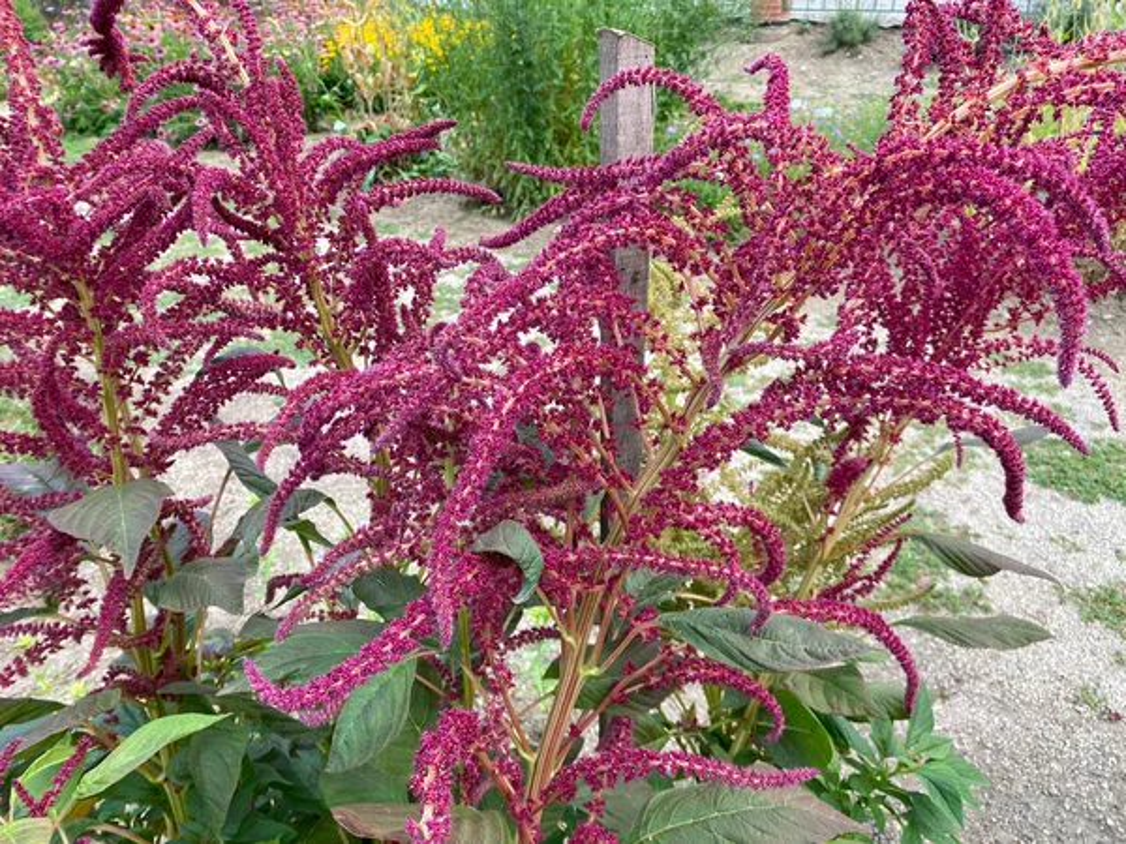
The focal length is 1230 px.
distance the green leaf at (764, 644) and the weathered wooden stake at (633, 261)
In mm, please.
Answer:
About 418 mm.
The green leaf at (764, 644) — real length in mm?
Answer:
About 142 mm.
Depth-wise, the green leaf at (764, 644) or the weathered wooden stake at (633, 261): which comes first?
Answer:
The green leaf.
